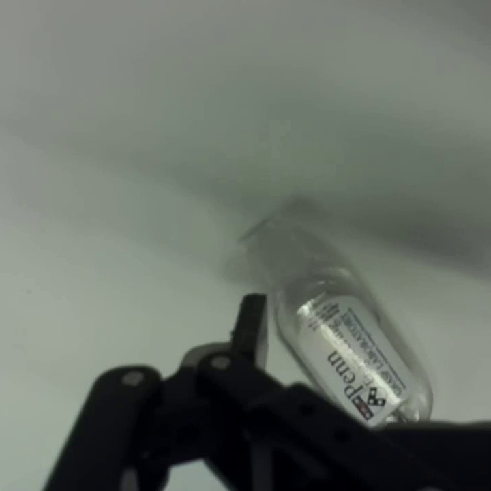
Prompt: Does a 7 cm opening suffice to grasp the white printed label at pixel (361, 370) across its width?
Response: Yes

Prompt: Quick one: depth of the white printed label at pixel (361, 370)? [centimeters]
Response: Roughly 17.2 cm.

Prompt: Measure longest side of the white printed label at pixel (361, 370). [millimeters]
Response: It comes to about 44 mm.

